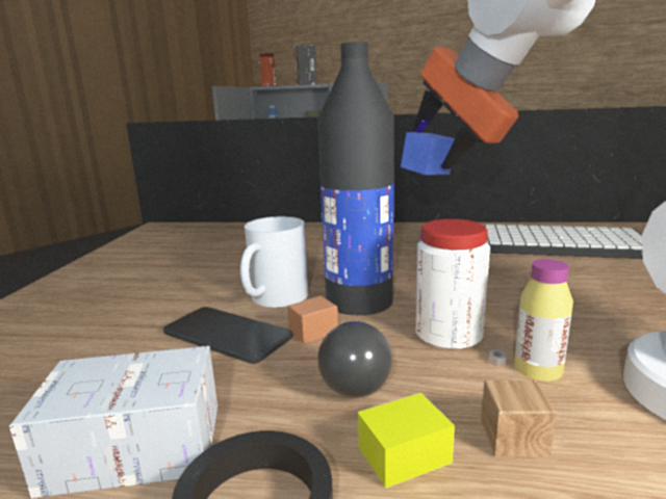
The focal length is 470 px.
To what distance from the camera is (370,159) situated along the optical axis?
518 mm

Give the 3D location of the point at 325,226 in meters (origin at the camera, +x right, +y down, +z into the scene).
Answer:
(-0.009, -0.028, 0.566)

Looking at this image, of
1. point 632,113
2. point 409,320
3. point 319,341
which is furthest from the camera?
point 632,113

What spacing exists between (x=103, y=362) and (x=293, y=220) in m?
0.321

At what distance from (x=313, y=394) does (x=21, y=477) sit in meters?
0.229

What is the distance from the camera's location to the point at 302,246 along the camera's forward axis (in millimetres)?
607

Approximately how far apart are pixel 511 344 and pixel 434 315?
0.093m

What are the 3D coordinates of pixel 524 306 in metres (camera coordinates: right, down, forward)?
(0.175, 0.052, 0.428)

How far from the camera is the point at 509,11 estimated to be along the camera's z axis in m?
0.505

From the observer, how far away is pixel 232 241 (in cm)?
89.0

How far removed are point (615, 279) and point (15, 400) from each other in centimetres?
72.8

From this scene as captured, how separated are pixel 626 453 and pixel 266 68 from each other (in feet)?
7.326

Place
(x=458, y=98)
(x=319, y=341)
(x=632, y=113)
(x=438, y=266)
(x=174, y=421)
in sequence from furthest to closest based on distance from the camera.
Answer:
(x=632, y=113)
(x=458, y=98)
(x=319, y=341)
(x=438, y=266)
(x=174, y=421)

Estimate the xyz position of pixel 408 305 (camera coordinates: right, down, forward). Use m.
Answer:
(0.096, 0.071, 0.599)

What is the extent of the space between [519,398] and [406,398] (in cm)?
8.3

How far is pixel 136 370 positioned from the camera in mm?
363

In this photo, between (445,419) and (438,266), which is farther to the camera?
(438,266)

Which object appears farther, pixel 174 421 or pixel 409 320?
pixel 409 320

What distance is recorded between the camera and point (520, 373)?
0.447m

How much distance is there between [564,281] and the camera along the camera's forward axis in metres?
0.413

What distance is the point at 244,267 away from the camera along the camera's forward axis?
1.840 ft

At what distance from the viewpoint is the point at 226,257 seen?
2.639 feet

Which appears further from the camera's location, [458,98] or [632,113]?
[632,113]
